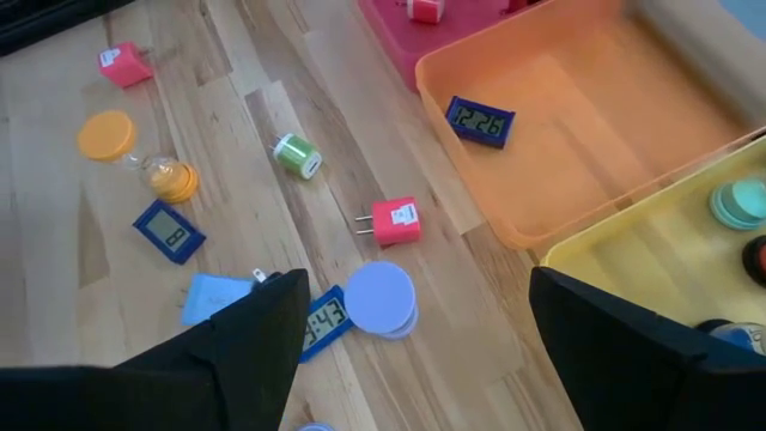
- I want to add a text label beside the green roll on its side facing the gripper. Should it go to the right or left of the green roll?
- right
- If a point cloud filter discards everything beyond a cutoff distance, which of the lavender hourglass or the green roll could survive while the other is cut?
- the lavender hourglass
